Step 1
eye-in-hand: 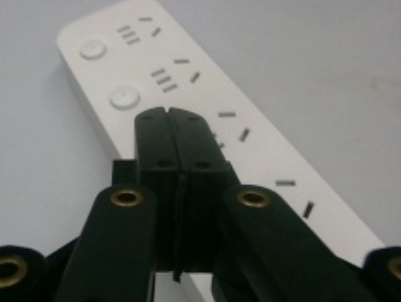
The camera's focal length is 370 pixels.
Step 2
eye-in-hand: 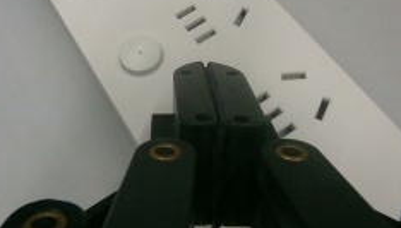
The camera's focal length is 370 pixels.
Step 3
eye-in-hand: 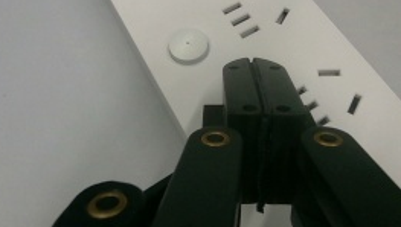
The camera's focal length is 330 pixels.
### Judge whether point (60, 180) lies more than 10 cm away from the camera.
yes

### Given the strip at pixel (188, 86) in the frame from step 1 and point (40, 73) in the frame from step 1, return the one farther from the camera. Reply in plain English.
Point (40, 73) in the frame from step 1, by depth.

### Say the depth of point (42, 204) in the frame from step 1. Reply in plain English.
Approximately 18.2 cm.

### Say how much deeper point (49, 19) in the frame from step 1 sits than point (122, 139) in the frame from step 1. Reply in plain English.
That's about 9.4 cm.

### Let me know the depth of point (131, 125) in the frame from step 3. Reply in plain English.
14.4 cm or so.

